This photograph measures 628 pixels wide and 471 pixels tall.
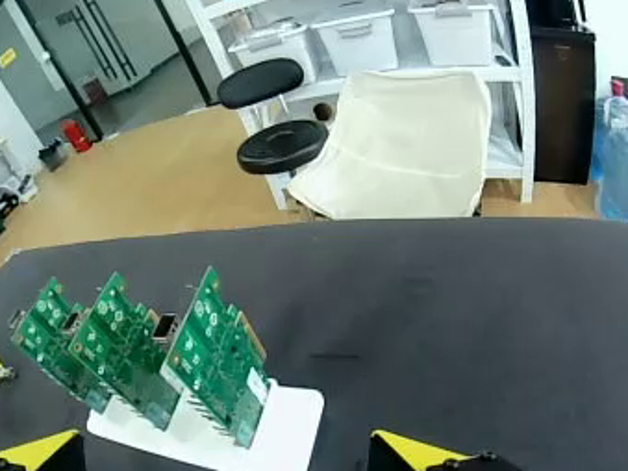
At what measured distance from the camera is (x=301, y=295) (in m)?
0.380

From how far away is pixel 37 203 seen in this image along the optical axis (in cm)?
313.8

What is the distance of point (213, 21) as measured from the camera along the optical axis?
1.355 metres

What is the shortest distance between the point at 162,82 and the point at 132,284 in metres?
3.481

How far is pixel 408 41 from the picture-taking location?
4.418 ft

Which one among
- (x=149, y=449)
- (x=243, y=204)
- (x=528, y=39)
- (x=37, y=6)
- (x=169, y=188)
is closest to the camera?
(x=149, y=449)

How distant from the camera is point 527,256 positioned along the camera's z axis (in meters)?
0.343

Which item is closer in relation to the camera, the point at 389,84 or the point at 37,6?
the point at 389,84

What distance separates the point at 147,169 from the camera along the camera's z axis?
2.758 meters

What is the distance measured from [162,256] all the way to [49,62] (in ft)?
13.366

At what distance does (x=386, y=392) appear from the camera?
278mm

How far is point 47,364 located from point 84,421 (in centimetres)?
12.7

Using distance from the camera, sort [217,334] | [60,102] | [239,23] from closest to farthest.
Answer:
1. [217,334]
2. [239,23]
3. [60,102]

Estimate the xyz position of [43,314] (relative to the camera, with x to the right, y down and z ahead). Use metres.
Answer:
(-0.202, 0.054, 0.239)

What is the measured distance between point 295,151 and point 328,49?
0.457m

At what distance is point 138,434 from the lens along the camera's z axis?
0.284 meters

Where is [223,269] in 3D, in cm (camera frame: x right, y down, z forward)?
(-10.4, 3.9, 44.2)

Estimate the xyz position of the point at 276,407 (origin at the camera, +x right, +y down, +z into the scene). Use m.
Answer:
(-0.026, 0.132, 0.282)

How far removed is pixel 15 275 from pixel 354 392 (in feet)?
2.269

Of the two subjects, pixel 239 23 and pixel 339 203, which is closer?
pixel 339 203

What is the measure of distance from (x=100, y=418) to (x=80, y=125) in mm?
4301

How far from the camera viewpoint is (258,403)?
25.1 centimetres

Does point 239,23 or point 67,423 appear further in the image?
point 239,23
